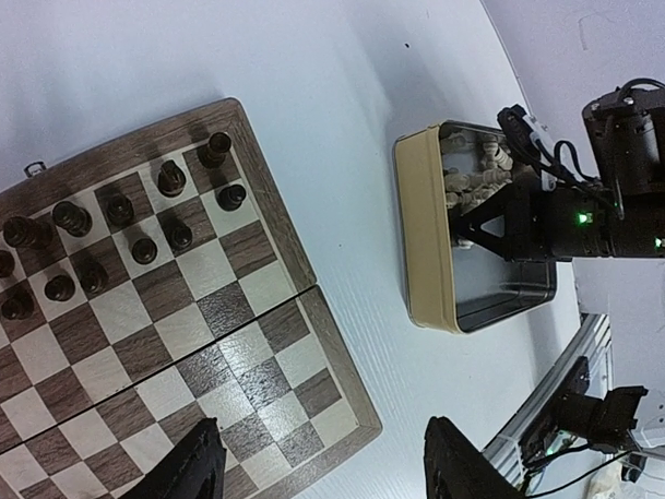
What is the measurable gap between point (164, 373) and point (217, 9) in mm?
279

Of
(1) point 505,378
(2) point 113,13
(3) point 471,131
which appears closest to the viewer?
(2) point 113,13

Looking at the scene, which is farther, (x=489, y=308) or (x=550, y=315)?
(x=550, y=315)

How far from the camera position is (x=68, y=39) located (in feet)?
0.644

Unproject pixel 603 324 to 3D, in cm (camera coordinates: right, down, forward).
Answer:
(47.2, 13.2, 52.3)

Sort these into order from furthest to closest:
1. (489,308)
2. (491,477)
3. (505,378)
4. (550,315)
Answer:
(550,315) → (505,378) → (489,308) → (491,477)

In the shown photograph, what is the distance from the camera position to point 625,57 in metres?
0.331

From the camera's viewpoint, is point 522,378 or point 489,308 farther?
point 522,378

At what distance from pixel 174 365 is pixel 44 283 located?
9.6 cm

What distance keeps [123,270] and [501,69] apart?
19.43 inches

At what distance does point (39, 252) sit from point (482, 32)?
534 millimetres

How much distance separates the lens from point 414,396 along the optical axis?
1.102 ft

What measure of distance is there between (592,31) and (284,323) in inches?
20.24

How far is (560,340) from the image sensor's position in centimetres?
48.1

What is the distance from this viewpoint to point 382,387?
31.7 centimetres

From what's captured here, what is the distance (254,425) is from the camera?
236 mm

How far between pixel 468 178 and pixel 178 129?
0.276 metres

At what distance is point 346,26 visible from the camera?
1.020 feet

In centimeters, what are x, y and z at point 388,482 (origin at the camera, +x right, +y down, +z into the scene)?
(5.6, 23.2, 32.0)

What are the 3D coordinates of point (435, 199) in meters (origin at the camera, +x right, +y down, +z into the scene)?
(0.082, -0.040, 0.287)

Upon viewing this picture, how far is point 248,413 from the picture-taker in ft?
0.767

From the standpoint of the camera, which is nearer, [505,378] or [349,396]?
[349,396]

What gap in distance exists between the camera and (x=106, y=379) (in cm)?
19.0
